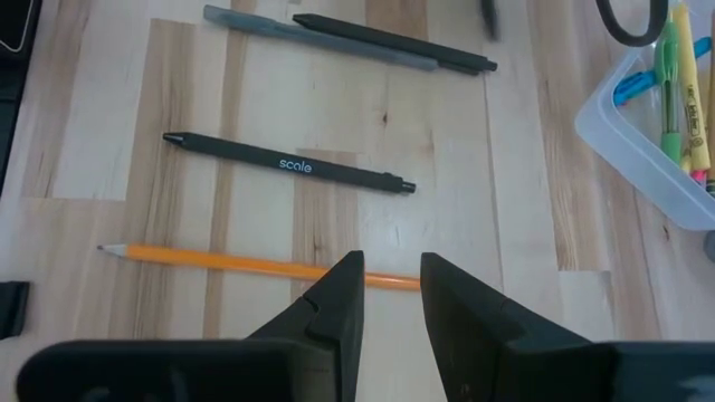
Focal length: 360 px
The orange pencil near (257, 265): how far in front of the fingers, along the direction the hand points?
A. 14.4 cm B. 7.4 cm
B
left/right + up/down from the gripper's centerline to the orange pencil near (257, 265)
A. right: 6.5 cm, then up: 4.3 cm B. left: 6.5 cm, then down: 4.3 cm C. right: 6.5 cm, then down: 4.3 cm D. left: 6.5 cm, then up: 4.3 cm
B
